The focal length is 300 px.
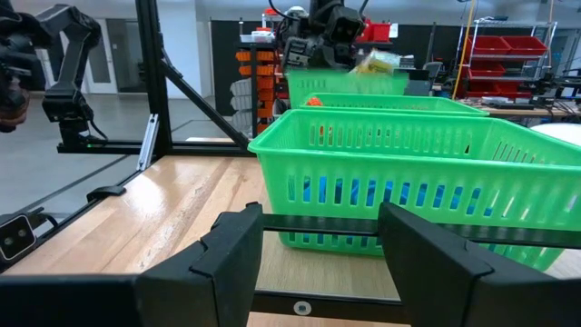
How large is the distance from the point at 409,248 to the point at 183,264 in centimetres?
6.0

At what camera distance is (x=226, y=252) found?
6.8 centimetres

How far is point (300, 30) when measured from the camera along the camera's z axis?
509 mm

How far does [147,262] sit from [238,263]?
0.35 m

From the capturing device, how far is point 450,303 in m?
0.07

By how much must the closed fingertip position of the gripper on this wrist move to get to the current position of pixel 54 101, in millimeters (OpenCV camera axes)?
(-596, -174, 603)

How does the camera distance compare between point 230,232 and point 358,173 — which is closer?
point 230,232

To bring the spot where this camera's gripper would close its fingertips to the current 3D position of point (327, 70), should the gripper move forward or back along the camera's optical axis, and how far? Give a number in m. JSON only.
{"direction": "forward", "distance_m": 0.384}

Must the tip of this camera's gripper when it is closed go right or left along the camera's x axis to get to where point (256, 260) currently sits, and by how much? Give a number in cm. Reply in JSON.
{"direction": "left", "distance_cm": 2.2}

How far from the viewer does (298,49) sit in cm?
48.0

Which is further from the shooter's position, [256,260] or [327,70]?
[327,70]

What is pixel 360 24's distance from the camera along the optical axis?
47.4cm

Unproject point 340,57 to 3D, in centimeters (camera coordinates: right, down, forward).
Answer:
(8.3, -18.1, 49.4)

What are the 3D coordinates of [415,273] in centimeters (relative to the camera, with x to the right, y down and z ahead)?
(3.4, 3.0, 8.0)

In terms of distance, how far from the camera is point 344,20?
469mm

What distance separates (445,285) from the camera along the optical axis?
0.07 metres

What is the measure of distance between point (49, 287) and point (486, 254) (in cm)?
8.0

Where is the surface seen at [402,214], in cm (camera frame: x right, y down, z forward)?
(3.5, 1.6, 9.2)

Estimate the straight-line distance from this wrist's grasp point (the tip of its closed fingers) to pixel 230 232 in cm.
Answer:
4.1

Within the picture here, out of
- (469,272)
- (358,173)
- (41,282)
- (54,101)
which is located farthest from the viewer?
(54,101)

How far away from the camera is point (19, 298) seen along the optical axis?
35 millimetres

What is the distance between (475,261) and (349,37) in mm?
492

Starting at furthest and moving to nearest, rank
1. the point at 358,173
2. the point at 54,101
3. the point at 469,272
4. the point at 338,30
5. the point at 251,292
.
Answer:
the point at 54,101 > the point at 338,30 > the point at 358,173 > the point at 251,292 > the point at 469,272

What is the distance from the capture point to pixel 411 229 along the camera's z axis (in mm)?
81

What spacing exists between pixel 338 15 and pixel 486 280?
0.49m

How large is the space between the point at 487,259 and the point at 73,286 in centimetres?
7.6

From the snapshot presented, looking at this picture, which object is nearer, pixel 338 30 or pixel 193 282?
pixel 193 282
